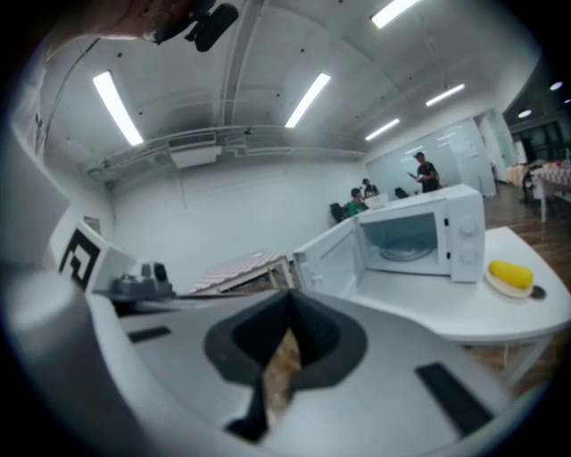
### Can you tell if the point at [318, 157] is more than 3 m away from the camera?
Yes.

### Give me the depth of the point at [276, 105]. Tell me briefly.
Maybe 2.48 m.

### Who is nearer to the camera, the point at [232, 127] or the point at [307, 135]? Tell me briefly.
The point at [232, 127], it seems.

### distance from camera to the point at [333, 203]? Answer in a sentence.
It's about 4.09 m away.

### What depth does the camera see the point at [335, 197] at? Tell me briefly.
About 4.16 m from the camera.

